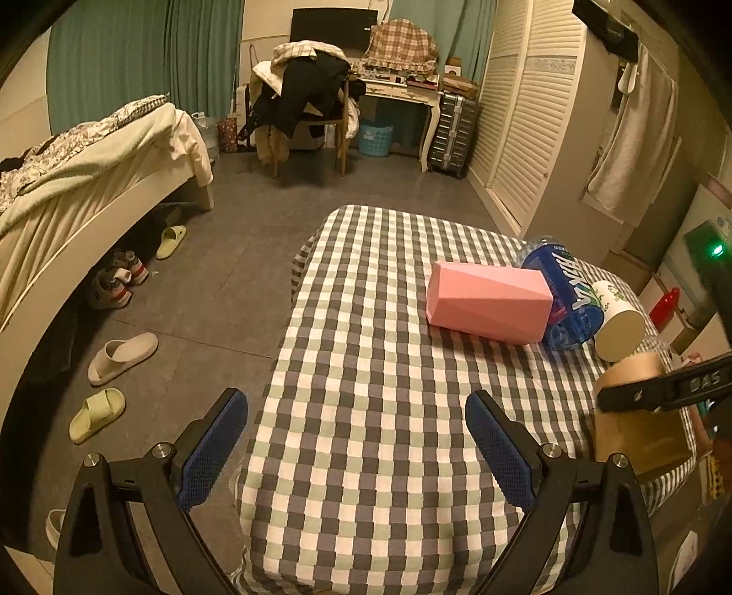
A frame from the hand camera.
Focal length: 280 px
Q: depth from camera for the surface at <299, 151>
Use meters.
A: 2.035 m
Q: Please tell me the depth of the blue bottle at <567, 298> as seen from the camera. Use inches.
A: 7.5 in
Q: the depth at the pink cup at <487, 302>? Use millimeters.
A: 188 mm
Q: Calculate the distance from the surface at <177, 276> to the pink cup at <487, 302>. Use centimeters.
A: 110.4 cm
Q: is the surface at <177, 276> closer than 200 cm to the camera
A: Yes
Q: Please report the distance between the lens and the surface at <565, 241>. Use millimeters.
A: 1099 mm
